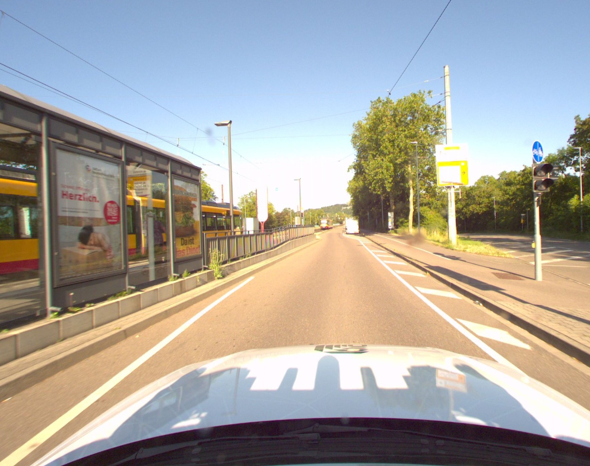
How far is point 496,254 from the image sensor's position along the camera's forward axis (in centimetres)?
1438

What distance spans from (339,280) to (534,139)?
634 centimetres

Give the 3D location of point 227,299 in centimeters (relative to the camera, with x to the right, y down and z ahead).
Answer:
(-137, 138, 711)

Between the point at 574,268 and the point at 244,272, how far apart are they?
35.6 feet

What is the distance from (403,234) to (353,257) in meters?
23.5

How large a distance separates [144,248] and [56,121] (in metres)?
3.51

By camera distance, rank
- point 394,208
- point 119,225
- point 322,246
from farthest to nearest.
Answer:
point 394,208 > point 322,246 > point 119,225

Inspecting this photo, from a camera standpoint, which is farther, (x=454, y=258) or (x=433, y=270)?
(x=454, y=258)

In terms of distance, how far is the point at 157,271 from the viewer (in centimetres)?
786

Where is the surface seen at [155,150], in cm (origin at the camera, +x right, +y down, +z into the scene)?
(-266, -159, 665)

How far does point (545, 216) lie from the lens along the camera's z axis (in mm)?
45088

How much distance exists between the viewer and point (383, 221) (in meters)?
54.2

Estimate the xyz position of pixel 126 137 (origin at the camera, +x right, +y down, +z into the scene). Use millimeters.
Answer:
(-3000, -1709, 6233)

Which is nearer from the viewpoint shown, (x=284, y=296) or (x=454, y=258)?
(x=284, y=296)

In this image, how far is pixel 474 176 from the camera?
19025 mm

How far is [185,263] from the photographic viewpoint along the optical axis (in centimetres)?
773

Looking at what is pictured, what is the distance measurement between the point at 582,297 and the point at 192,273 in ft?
27.7

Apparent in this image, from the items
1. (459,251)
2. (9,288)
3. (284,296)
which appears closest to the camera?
(284,296)

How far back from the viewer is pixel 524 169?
152 ft

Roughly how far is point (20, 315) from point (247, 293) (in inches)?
151

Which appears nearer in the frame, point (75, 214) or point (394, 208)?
point (75, 214)

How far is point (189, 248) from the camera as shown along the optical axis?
7883 millimetres

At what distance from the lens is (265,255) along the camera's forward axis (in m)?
13.7
